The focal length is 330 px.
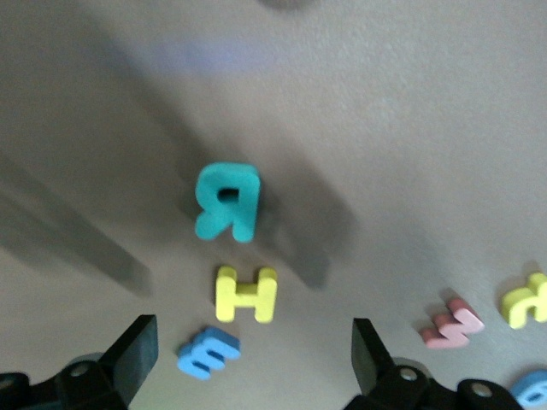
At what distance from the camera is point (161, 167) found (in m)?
0.135

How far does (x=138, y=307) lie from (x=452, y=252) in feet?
0.548

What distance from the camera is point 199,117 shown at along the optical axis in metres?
0.125

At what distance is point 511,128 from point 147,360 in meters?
0.180

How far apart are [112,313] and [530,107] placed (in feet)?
0.713

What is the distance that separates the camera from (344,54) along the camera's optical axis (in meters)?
0.117

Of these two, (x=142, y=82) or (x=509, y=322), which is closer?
(x=142, y=82)

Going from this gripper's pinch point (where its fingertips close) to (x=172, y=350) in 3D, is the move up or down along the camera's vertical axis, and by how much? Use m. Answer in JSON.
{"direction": "down", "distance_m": 0.022}

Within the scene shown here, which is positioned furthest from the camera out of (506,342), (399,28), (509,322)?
(506,342)

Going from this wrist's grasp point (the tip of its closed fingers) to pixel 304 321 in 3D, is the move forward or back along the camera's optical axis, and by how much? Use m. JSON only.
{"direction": "forward", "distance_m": 0.026}

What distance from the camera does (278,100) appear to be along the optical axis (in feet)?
0.406

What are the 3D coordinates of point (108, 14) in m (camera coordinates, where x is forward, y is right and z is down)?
(0.106, -0.054, -0.063)

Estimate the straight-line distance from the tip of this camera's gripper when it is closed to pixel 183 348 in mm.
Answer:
58

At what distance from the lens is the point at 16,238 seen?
14.8 centimetres

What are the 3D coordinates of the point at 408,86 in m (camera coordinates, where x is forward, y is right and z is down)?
(0.124, 0.050, -0.046)

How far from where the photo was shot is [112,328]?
18.3cm

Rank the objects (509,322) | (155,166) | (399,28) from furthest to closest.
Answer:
(509,322)
(155,166)
(399,28)

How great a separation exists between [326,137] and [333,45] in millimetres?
33

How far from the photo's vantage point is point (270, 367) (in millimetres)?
211

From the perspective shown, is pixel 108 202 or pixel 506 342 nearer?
pixel 108 202

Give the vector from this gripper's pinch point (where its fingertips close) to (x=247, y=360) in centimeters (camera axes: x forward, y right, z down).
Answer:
(4.2, -0.8, 3.2)

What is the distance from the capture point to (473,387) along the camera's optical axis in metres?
0.097

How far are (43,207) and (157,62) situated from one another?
0.270 feet

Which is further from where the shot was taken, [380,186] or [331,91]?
[380,186]

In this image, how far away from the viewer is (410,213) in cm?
15.5

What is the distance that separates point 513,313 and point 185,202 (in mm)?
190

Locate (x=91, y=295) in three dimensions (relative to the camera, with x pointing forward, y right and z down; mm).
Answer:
(169, -95, 44)
